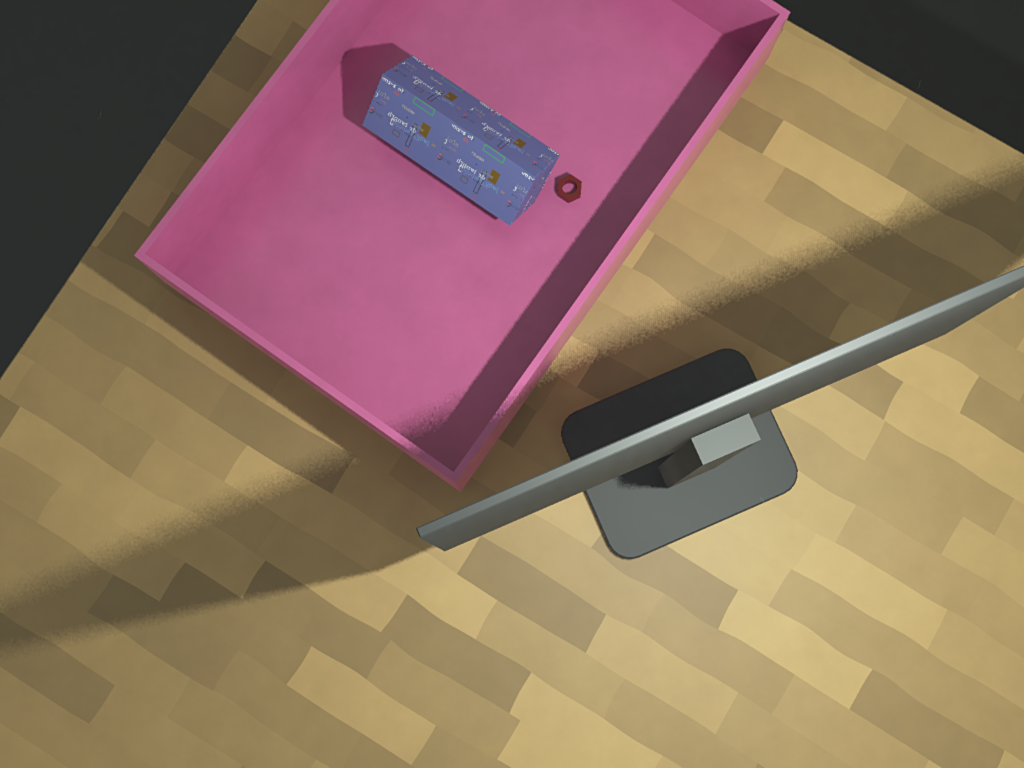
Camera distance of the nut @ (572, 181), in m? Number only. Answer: 1.46
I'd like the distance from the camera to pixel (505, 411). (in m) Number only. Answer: 1.31
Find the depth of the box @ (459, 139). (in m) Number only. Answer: 1.39
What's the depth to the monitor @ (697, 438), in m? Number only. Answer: 1.14
